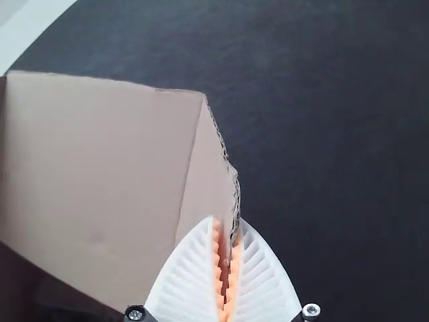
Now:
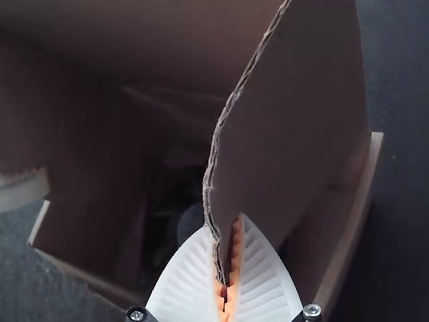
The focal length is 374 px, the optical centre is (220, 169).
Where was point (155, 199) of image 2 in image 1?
out of view
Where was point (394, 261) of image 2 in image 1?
out of view
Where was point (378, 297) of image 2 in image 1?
out of view
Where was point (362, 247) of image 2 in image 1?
out of view
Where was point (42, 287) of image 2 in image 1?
out of view
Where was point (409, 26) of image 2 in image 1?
[275, 145]
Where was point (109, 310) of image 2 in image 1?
out of view
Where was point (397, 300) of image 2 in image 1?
out of view
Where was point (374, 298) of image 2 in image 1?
out of view
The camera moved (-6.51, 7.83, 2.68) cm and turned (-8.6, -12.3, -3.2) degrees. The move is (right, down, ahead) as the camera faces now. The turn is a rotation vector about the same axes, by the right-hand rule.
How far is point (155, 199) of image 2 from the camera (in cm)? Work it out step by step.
In image 1: out of view, so can't triangulate
Depth by eye ≈ 28.5 cm
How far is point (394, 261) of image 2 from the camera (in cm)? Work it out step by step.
In image 1: out of view, so can't triangulate
Depth by eye ≈ 21.9 cm
